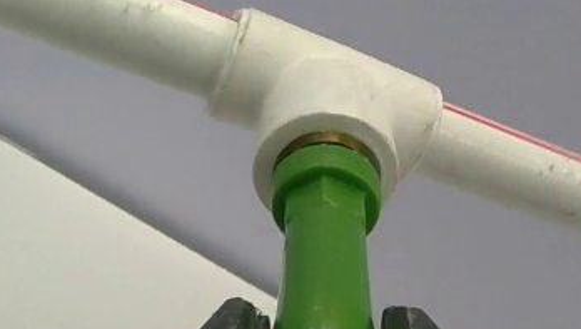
**Question:** In three-dimensional space, how far apart are the green tap at pixel 324,246 and the white tee at pixel 338,112?
**Answer:** Roughly 42 mm in a straight line.

**Question:** The white tee at pixel 338,112: how much farther than the point at 324,249?
**Answer:** 30 mm.

**Question:** Could you tell me how far apart the point at 126,219 and the point at 324,249 really are?
**Answer:** Approximately 660 mm.

**Question:** please estimate depth for the point at 500,274
**Answer:** About 675 mm from the camera.

